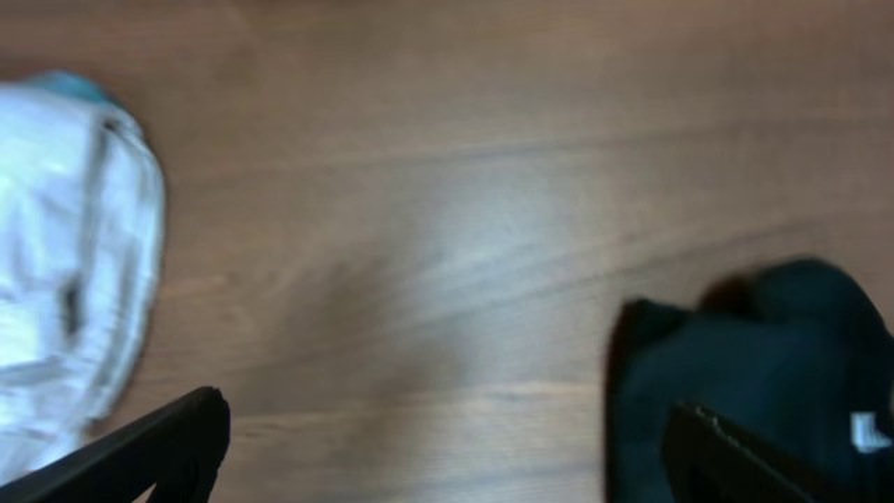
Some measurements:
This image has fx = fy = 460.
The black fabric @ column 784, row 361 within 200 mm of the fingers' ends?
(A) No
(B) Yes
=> (A)
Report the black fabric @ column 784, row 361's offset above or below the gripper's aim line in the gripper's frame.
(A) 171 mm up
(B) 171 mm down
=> (B)
